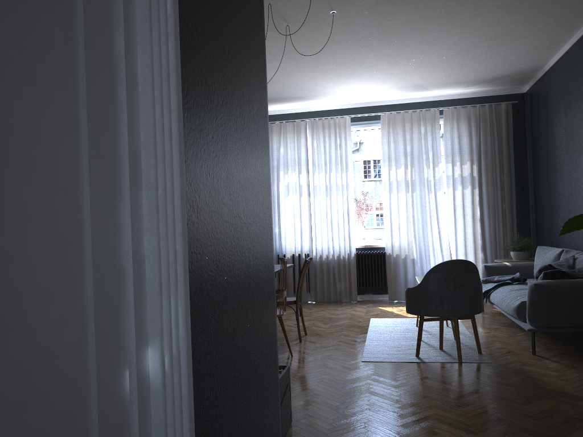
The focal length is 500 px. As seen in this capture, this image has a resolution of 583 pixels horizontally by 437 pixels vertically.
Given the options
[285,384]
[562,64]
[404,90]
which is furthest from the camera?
[404,90]

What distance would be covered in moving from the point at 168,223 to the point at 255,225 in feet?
2.89

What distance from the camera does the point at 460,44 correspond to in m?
5.36

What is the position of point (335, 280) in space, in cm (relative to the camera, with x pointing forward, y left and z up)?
(760, -66, -82)

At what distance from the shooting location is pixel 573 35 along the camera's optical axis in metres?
5.25

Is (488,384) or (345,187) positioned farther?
(345,187)

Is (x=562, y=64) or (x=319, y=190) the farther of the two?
(x=319, y=190)

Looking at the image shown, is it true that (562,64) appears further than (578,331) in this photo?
Yes

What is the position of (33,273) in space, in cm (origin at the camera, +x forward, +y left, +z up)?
(78, 40, -7)

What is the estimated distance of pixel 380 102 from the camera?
7629 mm

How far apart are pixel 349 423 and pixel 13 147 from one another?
8.19 ft

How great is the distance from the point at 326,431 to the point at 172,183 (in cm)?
205

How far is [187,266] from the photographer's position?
1.12 metres

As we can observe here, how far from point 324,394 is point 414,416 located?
671 millimetres

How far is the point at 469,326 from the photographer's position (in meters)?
5.33

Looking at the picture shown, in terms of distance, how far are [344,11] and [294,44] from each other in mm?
860

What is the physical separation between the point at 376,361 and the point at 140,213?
3.38 metres

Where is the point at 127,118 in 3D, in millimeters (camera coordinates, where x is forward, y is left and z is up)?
(1029, 334, 221)

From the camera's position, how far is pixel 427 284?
4020 mm

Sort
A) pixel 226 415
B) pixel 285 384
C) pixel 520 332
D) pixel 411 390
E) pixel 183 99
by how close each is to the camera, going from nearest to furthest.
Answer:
1. pixel 183 99
2. pixel 226 415
3. pixel 285 384
4. pixel 411 390
5. pixel 520 332

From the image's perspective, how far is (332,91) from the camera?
6970 mm

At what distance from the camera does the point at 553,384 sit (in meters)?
3.32

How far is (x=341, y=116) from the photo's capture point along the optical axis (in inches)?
298
